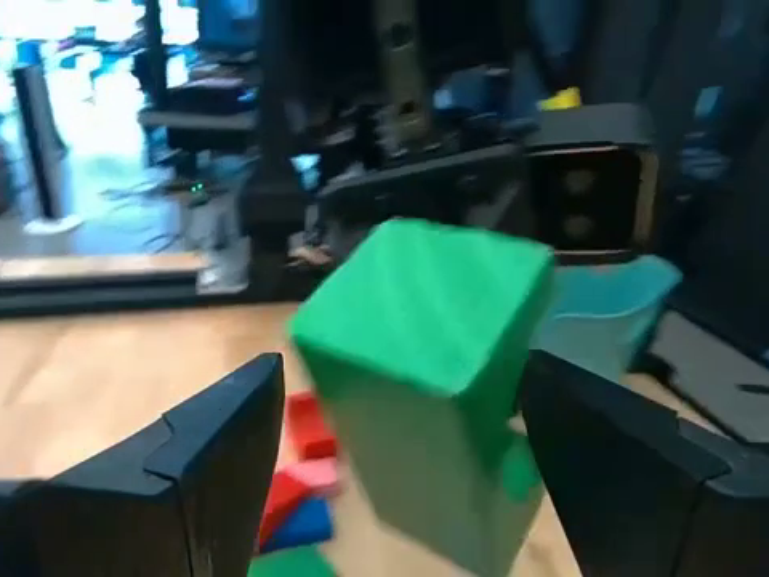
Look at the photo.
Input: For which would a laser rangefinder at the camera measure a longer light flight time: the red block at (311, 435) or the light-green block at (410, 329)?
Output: the red block
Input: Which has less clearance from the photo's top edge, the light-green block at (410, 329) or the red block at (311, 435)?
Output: the light-green block
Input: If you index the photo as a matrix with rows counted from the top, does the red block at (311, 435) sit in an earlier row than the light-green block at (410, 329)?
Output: no
